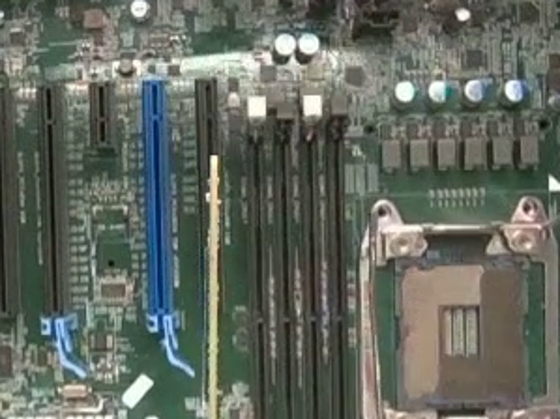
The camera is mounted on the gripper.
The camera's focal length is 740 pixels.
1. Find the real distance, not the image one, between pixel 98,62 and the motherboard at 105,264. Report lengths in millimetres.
Approx. 81 millimetres.
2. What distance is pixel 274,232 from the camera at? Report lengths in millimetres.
Approx. 292 millimetres.
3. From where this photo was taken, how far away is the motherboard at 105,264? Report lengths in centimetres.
Approx. 28.7 centimetres.
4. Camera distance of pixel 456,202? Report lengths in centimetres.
Approx. 30.0 centimetres.
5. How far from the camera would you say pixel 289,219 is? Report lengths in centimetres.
Approx. 29.2 centimetres.
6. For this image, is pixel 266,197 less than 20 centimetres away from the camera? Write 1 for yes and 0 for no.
0
